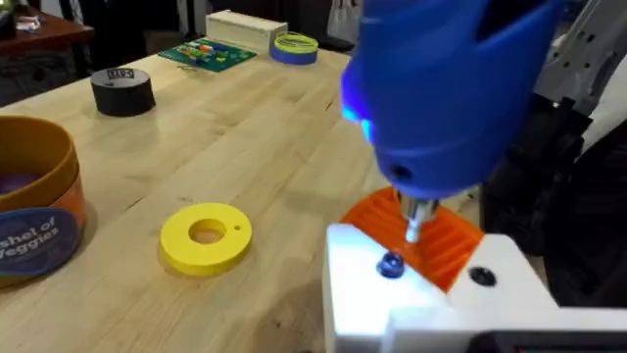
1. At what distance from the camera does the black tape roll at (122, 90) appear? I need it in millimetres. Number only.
539
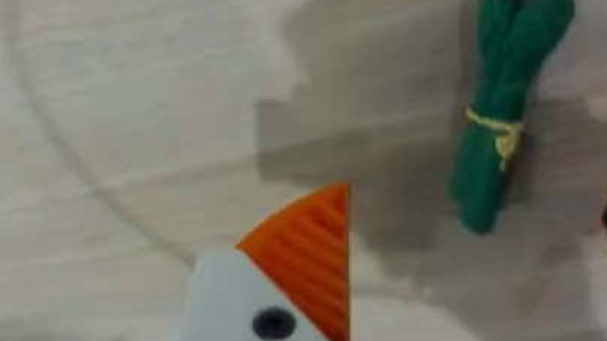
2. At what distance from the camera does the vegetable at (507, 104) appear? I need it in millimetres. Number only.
207
